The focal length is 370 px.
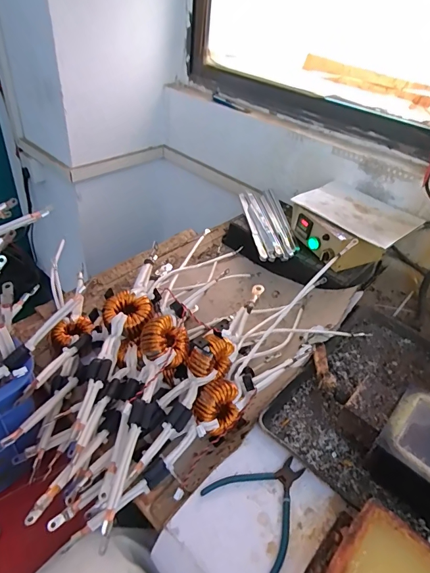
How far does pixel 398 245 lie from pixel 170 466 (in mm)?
787

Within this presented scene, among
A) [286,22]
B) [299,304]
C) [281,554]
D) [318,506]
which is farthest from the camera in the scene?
[286,22]

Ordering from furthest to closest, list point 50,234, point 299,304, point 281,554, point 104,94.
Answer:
point 50,234
point 104,94
point 299,304
point 281,554

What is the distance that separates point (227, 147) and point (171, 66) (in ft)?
1.106

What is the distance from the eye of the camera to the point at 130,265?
0.893 metres

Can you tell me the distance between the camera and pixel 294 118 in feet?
3.615

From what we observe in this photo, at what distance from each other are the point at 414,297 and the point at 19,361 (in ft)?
2.752

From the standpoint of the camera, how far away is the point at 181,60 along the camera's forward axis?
1280 millimetres

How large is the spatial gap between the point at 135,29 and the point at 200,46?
22.0 centimetres

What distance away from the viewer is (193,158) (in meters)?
1.371

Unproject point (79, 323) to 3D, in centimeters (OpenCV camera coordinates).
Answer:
(-25.8, 7.1, 71.1)

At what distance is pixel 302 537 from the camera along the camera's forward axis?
0.476 metres

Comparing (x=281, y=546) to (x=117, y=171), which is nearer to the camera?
(x=281, y=546)

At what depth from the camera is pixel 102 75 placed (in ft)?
3.735

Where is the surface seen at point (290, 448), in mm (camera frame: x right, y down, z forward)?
(111, 239, 549)

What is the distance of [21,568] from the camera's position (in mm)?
489

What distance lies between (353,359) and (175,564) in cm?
45.3

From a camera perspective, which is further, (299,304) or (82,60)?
(82,60)

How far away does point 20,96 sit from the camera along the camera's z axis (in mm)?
1286

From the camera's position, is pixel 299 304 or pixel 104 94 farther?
pixel 104 94

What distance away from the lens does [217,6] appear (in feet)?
3.697

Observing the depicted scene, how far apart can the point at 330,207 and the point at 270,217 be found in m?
0.173

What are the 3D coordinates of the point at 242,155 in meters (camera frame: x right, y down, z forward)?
(0.094, -0.442, 1.257)
